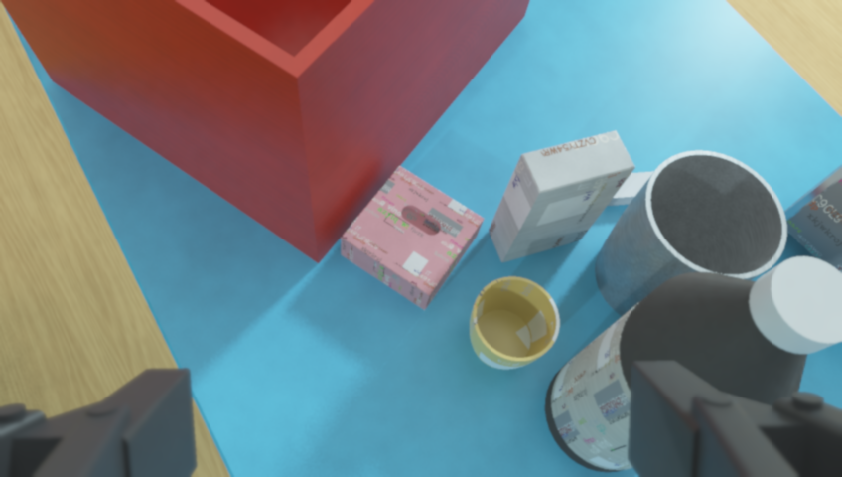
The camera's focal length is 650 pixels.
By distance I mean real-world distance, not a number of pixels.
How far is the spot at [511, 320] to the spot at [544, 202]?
9cm.
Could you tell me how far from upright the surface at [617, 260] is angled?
3°.
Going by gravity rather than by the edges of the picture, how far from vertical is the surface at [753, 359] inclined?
28°.
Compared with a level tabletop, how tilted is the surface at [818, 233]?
86°.
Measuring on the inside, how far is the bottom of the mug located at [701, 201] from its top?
9cm.
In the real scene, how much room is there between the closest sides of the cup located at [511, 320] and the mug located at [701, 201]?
5cm.
